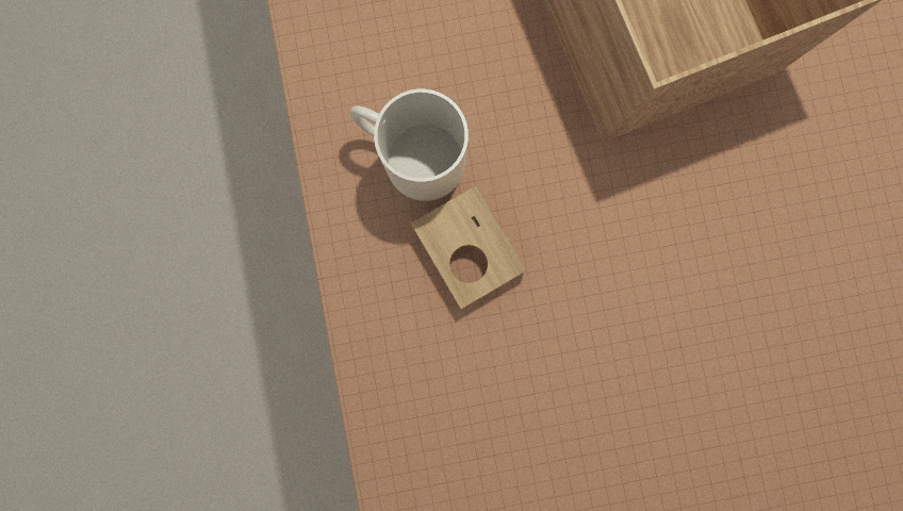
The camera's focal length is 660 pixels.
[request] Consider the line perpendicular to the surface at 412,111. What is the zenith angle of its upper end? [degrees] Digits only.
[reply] 90
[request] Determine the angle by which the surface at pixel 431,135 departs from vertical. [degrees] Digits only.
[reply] 90
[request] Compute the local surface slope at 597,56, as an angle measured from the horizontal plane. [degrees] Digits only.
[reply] 90
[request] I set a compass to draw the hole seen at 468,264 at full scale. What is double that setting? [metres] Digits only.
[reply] 0.039
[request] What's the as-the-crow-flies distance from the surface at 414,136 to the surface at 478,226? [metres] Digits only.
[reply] 0.119
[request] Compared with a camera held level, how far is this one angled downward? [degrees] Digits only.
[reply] 86
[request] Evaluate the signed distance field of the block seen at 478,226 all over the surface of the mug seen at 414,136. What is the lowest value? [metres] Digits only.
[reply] 0.010
